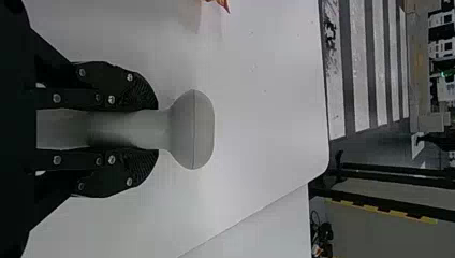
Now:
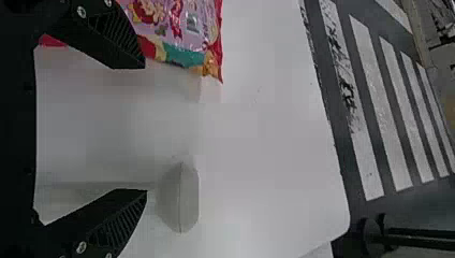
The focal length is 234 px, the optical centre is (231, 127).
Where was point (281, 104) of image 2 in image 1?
[283, 43]
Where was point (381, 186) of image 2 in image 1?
[344, 127]
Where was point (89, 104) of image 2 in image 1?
[69, 26]
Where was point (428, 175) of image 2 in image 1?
[384, 119]
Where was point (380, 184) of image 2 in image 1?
[343, 125]
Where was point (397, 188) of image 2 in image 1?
[357, 130]
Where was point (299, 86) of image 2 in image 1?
[301, 23]
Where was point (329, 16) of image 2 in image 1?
out of view
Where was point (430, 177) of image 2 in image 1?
[385, 121]
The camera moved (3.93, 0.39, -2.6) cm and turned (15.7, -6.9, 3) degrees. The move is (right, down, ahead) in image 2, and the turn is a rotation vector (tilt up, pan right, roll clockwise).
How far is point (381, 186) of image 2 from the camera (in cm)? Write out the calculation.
Match in image 1: (344, 127)
Lens distortion: small
Without the rotation = (344, 127) rotated by (-15.7, 6.9, -3) degrees = (388, 188)
Parallax in x = 388 - 381 = 7 px, too small to triangulate
Estimated depth ≈ 231.5 cm
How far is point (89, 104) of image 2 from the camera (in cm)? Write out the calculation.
Match in image 1: (69, 26)
Lens distortion: small
Without the rotation = (69, 26) rotated by (-15.7, 6.9, -3) degrees = (114, 106)
Parallax in x = 114 - 89 = 25 px
Pixels from centre = 114 - 231 = -117 px
Depth = (focal length × move right - pixels from centre × move ahead) / parallax = (234 × 3.93 - (-117) × (-2.6)) / 25 = (919.62 - 304.2) / 25 = 615.42 / 25 = 24.6 cm
